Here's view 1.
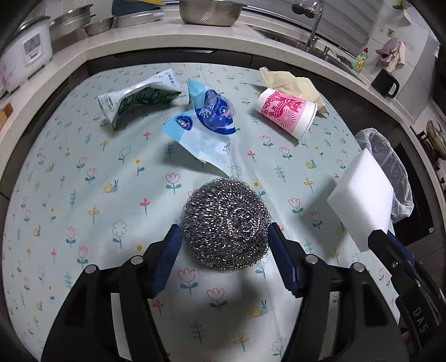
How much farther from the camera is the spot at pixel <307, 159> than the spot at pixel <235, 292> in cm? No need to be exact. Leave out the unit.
10

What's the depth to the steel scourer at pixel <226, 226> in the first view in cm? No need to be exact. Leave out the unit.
12

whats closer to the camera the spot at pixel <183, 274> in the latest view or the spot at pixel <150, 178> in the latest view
spot at pixel <183, 274> in the latest view

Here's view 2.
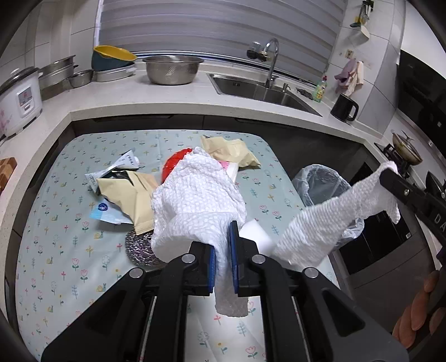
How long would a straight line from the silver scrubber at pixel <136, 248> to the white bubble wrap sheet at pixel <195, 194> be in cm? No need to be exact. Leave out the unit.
14

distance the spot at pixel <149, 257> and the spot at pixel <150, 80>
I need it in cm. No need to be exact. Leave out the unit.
71

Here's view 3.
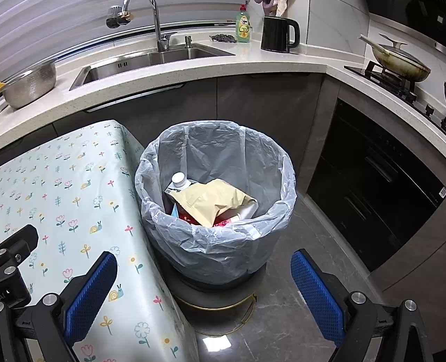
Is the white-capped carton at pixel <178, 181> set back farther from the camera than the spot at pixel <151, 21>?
No

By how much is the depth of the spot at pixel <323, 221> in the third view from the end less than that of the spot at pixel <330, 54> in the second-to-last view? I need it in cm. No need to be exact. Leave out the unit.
73

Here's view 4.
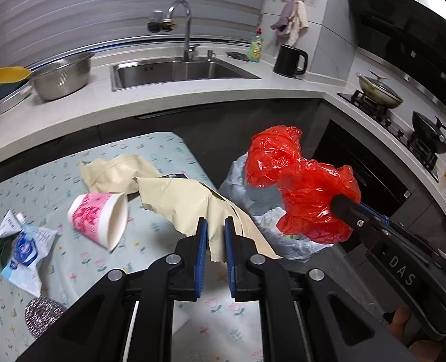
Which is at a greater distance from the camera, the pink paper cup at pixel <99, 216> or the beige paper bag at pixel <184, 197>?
pink paper cup

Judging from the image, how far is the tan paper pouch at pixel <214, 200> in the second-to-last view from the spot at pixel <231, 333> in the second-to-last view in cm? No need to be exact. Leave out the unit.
69

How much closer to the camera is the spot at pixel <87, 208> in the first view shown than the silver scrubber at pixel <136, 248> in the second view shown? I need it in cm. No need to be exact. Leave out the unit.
6

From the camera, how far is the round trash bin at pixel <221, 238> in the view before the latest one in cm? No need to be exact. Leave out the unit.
24

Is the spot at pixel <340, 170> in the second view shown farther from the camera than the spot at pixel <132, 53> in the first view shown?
Yes

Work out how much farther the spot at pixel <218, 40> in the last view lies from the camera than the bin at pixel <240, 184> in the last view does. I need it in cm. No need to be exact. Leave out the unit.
60

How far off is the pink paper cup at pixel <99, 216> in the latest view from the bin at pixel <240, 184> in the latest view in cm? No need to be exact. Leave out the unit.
24

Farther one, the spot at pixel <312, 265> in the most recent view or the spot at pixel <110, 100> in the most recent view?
spot at pixel <312, 265> in the most recent view

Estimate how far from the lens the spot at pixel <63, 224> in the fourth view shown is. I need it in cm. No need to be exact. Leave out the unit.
23

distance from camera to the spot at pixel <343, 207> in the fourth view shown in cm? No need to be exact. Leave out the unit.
13

